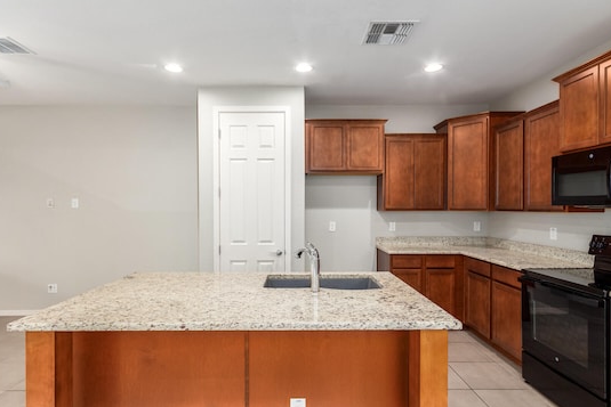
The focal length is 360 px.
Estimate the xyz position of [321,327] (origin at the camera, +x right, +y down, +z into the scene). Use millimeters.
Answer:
(63, 503, 1419)

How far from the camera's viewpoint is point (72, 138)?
447 centimetres

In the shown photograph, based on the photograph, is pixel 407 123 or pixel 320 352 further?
pixel 407 123

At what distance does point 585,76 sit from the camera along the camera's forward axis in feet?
8.57

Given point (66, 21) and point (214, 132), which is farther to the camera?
point (214, 132)

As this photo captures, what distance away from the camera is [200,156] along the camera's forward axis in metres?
3.67

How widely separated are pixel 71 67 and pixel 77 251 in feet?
7.68

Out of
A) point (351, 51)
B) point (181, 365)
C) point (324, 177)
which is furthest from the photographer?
point (324, 177)

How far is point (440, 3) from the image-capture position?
2315mm

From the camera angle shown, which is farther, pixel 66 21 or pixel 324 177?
pixel 324 177

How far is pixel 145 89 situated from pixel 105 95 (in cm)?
59

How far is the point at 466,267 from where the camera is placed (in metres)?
3.83

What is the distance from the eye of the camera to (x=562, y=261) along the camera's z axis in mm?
3198

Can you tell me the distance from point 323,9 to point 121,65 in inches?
77.5

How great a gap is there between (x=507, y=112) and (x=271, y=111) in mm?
2528

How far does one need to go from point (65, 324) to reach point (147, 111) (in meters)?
3.67

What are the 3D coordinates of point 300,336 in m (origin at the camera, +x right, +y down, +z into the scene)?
(-0.02, 0.66, 1.74)

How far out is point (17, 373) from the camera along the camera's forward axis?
2853mm

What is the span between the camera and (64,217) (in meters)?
4.44

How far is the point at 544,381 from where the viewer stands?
8.41 feet

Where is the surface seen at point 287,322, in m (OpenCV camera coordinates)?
(-0.08, 0.49, 1.45)

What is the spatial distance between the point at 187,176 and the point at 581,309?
161 inches

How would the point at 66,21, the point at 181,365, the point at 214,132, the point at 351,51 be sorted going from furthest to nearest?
the point at 214,132, the point at 351,51, the point at 66,21, the point at 181,365
